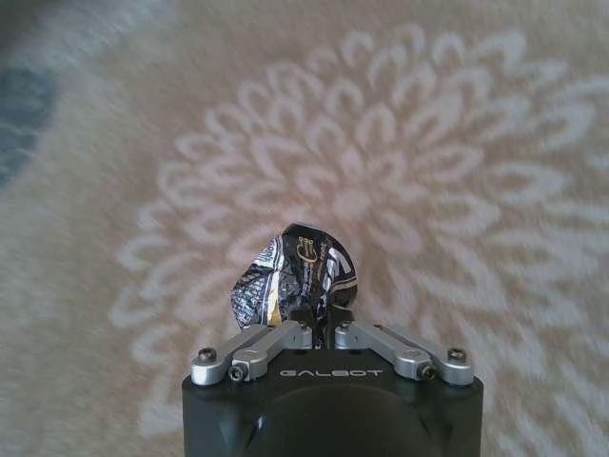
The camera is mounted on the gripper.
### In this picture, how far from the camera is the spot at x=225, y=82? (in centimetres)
About 44.1cm.

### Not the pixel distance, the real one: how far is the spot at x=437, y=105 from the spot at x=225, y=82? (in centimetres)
About 24.6cm.

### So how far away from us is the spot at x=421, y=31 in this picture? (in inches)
About 15.1in.

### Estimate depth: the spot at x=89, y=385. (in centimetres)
About 30.1cm.

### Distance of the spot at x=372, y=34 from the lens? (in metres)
About 0.404m.

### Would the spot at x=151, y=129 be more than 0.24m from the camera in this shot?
Yes.

